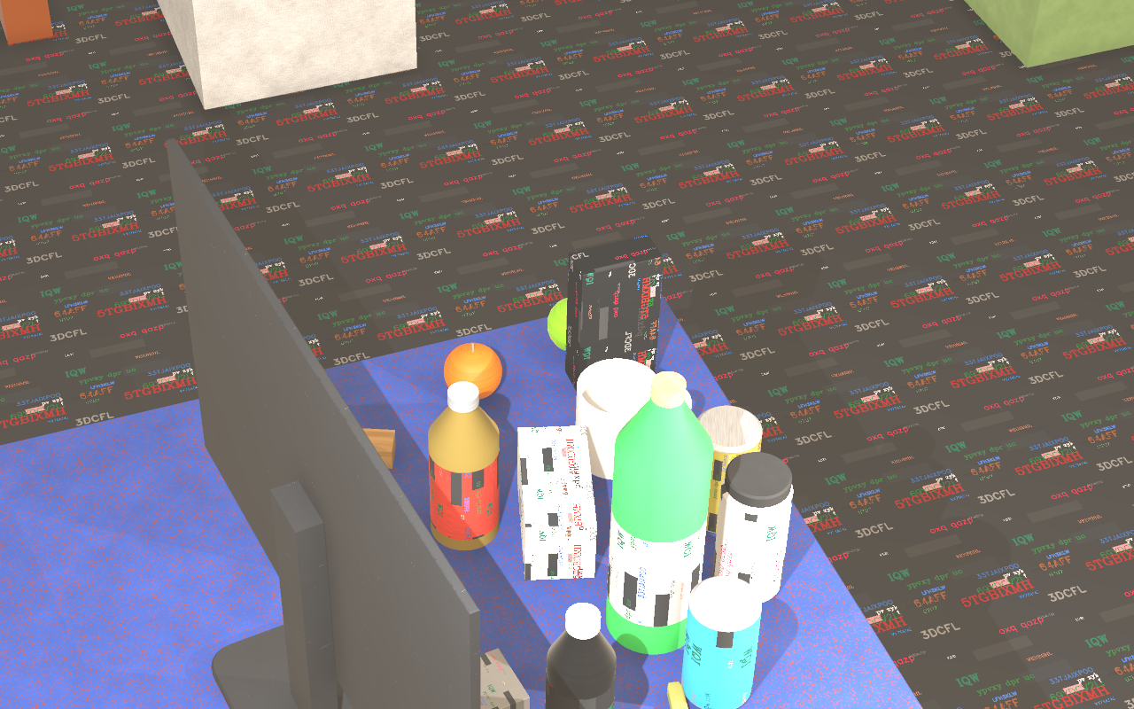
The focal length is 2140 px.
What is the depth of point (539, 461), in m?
2.112
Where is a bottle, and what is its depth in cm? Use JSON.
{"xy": [580, 664], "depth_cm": 183.1}
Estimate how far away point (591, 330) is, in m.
2.238
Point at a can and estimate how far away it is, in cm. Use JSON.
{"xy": [720, 642], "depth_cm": 191.2}
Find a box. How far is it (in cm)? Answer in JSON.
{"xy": [555, 502], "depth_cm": 207.1}
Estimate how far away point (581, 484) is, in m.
2.090
